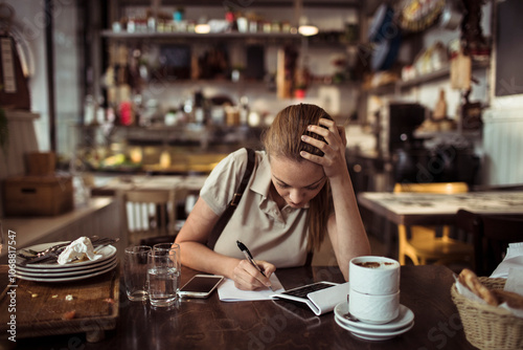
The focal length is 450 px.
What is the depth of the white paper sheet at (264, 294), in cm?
125.1
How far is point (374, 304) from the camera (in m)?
0.991
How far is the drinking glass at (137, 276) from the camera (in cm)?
122.0
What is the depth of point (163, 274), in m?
1.186
